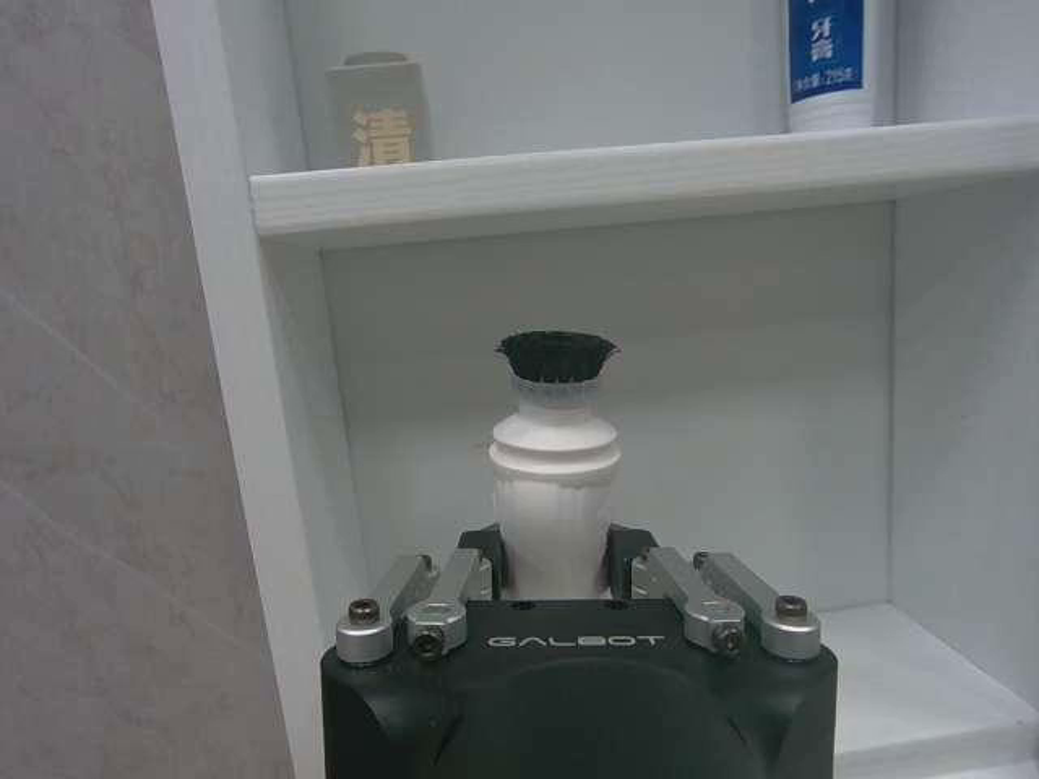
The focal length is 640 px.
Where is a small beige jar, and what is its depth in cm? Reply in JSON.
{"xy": [382, 132], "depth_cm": 21.2}
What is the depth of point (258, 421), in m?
0.185
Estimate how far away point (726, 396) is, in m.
0.279
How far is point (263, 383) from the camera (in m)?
0.184
